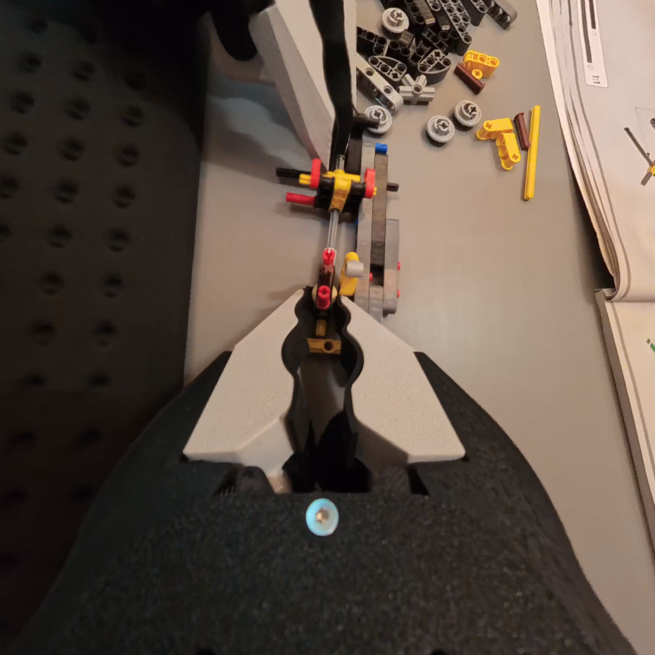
I need to know which is nearer the camera, the thin grey axle seen at [332, 234] or the open instruction booklet seen at [602, 141].
the thin grey axle
Measure the straight-line distance from the spot at [575, 75] to the open instruction booklet seen at [602, 141]. (in inches)
around 2.3 in
The spot at [593, 363] vs the spot at [242, 40]: is the first one nearer the camera? Answer yes or no.
no
